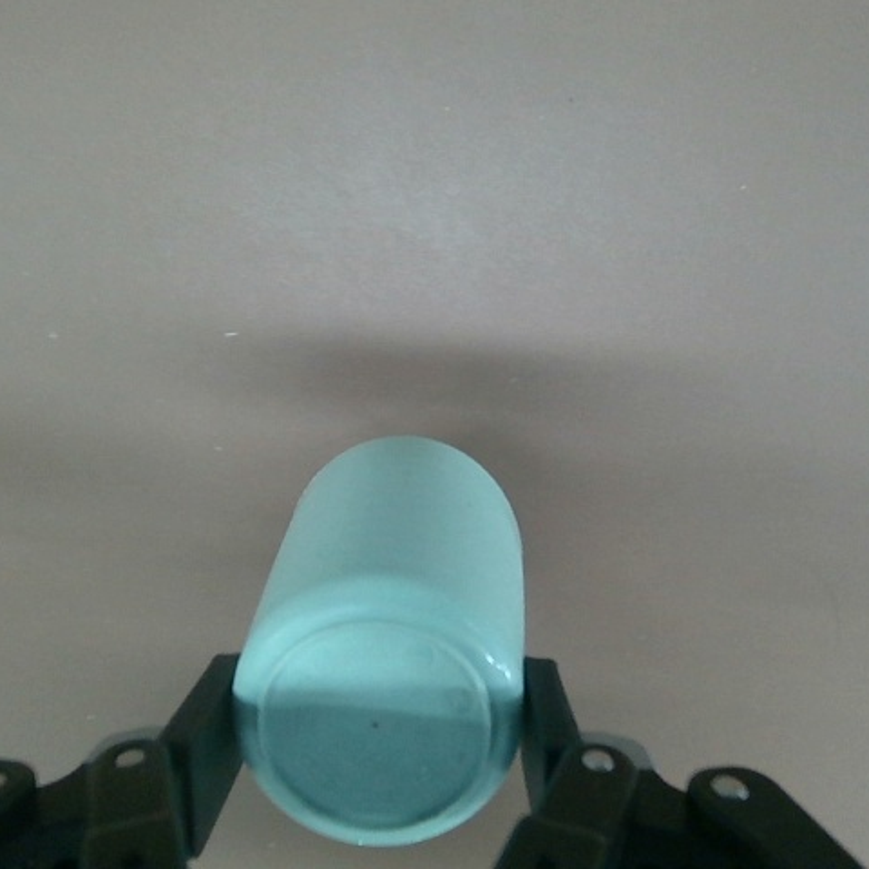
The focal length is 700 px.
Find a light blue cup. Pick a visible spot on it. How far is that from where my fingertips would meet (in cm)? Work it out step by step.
Where the fingertips would meet: pixel (389, 692), depth ≈ 16.4 cm
Light blue cup: pixel (381, 674), depth ≈ 13.1 cm
Forward = object depth - fingertip depth = 13.1 - 16.4 = -3.3 cm
Right of the fingertips ≈ 0.1 cm
Down from the fingertips ≈ -1.5 cm
Straight-line distance = sqrt(forward^2 + right^2 + down^2) = sqrt((-3.3)^2 + 0.1^2 + (-1.5)^2) = 3.6 cm
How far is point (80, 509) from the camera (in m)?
0.363
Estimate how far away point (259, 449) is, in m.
0.355
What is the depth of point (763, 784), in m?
0.105
